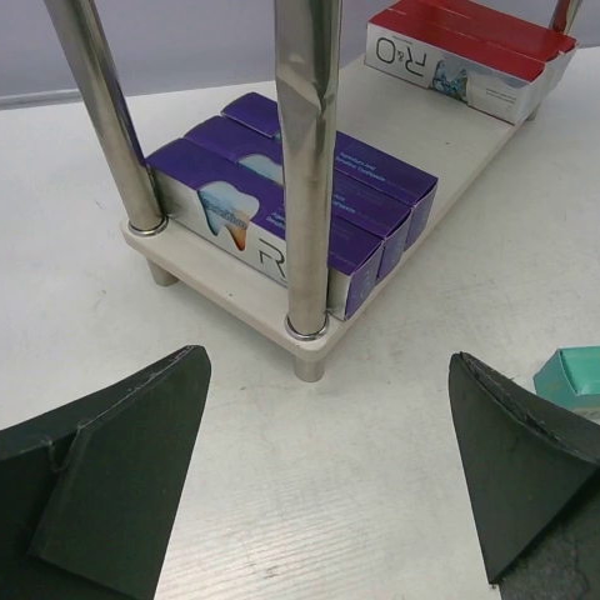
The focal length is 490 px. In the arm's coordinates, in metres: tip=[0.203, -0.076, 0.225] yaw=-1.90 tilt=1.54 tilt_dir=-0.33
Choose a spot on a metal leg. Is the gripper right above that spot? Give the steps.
Metal leg: at (309, 371)
Going straight down, the gripper lands at: (317, 531)
Offset right in the picture ~ -0.011 m
Offset up in the picture ~ 0.106 m
Picture right, in the arm's axes = (cos(yaw), sin(yaw)) = (cos(-1.90), sin(-1.90)) = (-0.323, -0.946)
Picture up, in the arm's axes = (-sin(yaw), cos(yaw)) = (0.946, -0.323)
Move = offset right * picture right + offset up * picture up = -0.011 * (-0.323, -0.946) + 0.106 * (0.946, -0.323) = (0.104, -0.024) m
Target = tip + move = (0.203, -0.076) + (0.104, -0.024) = (0.307, -0.100) m
Distance to move = sqrt(0.104**2 + (-0.024)**2) = 0.107 m
Lined up (within 0.02 m)? 0.107 >= 0.02, so no
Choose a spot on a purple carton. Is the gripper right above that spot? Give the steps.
Purple carton: at (225, 203)
Going straight down, the gripper lands at: (317, 531)
Offset right in the picture ~ -0.073 m
Offset up in the picture ~ 0.181 m
Picture right, in the arm's axes = (cos(yaw), sin(yaw)) = (cos(-1.90), sin(-1.90)) = (-0.323, -0.946)
Picture up, in the arm's axes = (-sin(yaw), cos(yaw)) = (0.946, -0.323)
Move = offset right * picture right + offset up * picture up = -0.073 * (-0.323, -0.946) + 0.181 * (0.946, -0.323) = (0.195, 0.011) m
Target = tip + move = (0.203, -0.076) + (0.195, 0.011) = (0.398, -0.065) m
Distance to move = sqrt(0.195**2 + 0.011**2) = 0.195 m
Lined up (within 0.02 m)? 0.195 >= 0.02, so no
